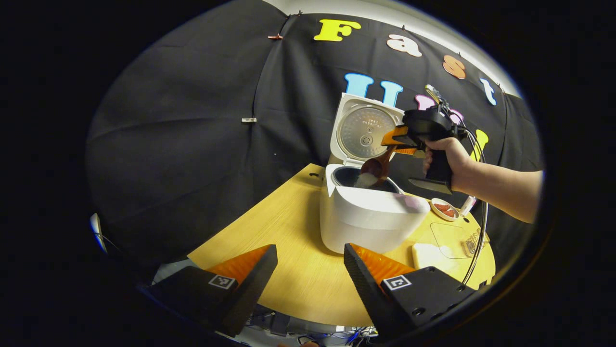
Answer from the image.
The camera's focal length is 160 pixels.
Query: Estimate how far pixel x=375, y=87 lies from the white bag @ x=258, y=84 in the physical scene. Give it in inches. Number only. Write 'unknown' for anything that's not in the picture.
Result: unknown
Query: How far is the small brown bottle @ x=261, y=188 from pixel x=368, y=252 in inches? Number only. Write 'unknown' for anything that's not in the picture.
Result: unknown
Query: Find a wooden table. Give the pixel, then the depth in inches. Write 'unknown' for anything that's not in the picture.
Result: x=288, y=231, 15.6 inches
